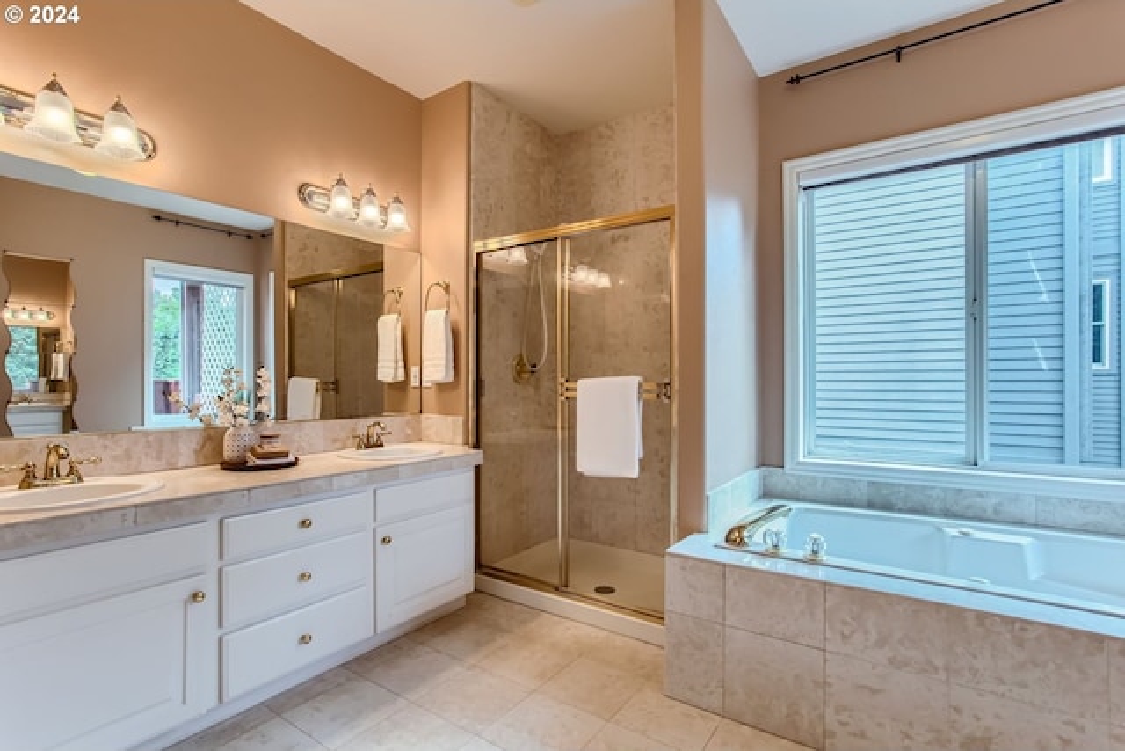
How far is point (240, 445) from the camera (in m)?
2.068
